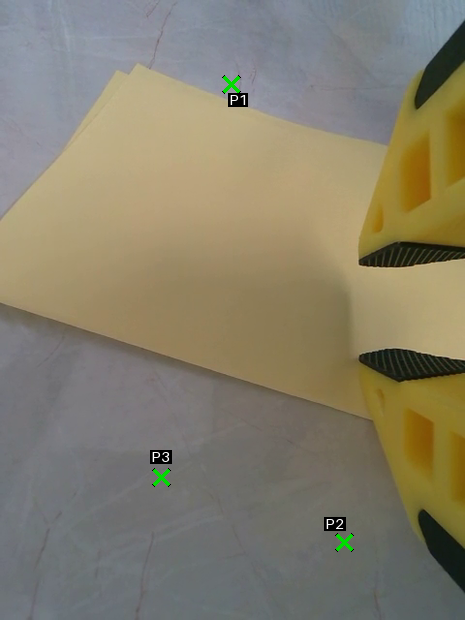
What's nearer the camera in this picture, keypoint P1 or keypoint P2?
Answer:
keypoint P2
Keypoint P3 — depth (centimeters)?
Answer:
6.7
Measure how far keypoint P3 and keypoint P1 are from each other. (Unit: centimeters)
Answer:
13.0
